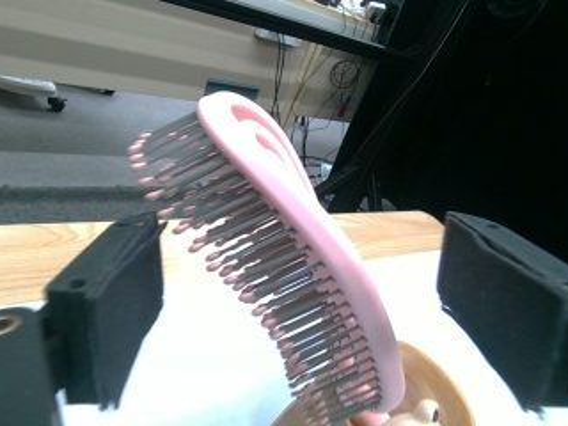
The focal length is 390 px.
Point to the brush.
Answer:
(309, 240)

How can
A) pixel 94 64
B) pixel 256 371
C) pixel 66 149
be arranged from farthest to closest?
pixel 66 149 > pixel 94 64 > pixel 256 371

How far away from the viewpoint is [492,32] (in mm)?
1265

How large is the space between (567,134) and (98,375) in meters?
1.347

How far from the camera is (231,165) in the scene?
0.074m

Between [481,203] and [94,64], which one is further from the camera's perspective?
[481,203]

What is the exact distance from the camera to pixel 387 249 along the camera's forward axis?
0.471 m

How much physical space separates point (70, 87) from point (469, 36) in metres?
1.688

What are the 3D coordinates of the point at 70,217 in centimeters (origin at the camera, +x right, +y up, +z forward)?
(-66.2, -1.4, 114.7)

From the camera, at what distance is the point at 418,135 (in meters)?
1.472

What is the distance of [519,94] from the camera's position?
1.232 m

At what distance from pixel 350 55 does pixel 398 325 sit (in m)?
1.423

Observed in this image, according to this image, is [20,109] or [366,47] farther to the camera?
[20,109]

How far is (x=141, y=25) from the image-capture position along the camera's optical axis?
44.09 inches

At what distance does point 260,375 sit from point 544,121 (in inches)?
49.22

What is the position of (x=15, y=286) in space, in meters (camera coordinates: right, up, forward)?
(-0.176, -0.048, 0.239)

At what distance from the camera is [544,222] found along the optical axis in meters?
1.138

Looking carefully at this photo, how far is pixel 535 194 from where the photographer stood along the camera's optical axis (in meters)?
1.166
